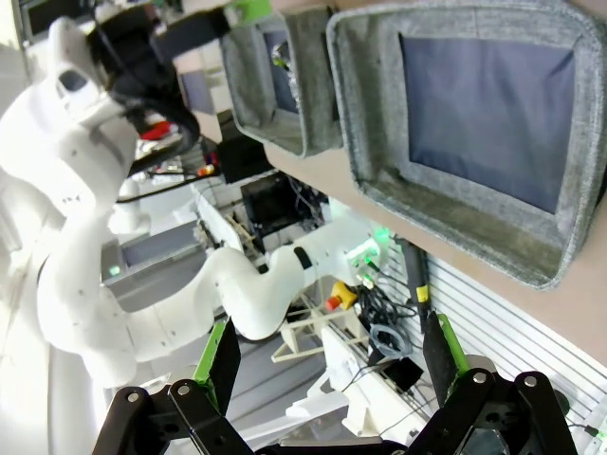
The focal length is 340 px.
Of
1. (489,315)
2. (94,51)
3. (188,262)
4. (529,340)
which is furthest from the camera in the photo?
(188,262)

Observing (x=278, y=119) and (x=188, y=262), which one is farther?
(x=188, y=262)

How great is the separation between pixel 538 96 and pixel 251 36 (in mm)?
542

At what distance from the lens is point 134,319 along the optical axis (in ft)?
2.15

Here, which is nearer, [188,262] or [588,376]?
[588,376]

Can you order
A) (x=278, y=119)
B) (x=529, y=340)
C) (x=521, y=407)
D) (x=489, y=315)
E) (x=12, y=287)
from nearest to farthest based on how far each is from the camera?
(x=521, y=407) → (x=529, y=340) → (x=489, y=315) → (x=278, y=119) → (x=12, y=287)

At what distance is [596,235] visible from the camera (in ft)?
0.77

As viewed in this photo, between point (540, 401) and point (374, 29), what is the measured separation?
39.3 cm

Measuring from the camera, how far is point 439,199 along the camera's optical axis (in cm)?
38.9

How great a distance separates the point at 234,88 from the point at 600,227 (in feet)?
2.15

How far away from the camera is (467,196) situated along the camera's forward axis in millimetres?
363

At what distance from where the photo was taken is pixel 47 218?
3.23m

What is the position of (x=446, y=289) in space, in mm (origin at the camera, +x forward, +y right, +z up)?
(670, 290, -116)

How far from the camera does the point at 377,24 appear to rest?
34.1 cm

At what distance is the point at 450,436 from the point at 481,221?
12.22 inches

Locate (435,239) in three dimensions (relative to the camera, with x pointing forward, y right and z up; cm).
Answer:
(44.2, 17.4, -0.8)

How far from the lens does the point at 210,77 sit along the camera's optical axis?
1487 millimetres

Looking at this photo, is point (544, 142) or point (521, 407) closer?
point (521, 407)

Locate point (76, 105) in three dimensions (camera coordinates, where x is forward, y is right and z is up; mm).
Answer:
(263, -218, 122)

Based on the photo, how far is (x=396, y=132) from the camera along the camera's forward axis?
1.360ft

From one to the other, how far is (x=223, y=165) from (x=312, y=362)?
2.44 meters

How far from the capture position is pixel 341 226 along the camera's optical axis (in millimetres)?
830

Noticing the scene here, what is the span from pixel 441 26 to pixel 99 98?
13.43 inches
